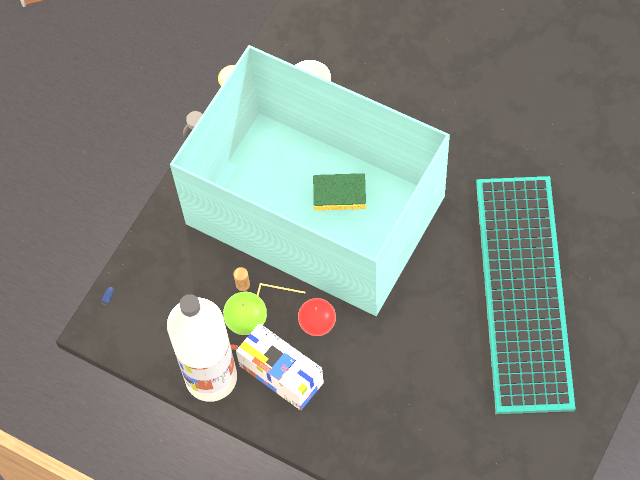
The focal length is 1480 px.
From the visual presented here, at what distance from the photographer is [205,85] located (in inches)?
150.20

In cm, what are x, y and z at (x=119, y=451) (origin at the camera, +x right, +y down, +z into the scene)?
(-45.9, 48.4, 339.5)

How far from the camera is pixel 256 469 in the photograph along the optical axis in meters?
3.364

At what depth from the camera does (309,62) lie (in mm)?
2656

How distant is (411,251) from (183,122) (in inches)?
52.94

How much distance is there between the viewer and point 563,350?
247.5cm

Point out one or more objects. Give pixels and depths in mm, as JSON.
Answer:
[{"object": "cylinder", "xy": [241, 279], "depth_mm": 2518}, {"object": "box", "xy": [280, 366], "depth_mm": 2420}]

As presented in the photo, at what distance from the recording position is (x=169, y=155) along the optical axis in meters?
3.729

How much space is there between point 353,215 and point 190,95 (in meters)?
1.296

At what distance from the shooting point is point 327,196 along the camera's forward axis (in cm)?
260.3

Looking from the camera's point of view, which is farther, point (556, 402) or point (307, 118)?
point (307, 118)

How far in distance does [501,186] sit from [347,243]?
11.43 inches

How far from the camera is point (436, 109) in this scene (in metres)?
2.704

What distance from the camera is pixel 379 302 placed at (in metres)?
2.502

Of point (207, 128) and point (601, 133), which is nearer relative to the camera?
point (207, 128)

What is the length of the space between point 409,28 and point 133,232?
0.649m

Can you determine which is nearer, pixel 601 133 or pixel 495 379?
pixel 495 379

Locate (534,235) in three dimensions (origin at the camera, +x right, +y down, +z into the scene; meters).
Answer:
(0.371, -0.008, 2.567)
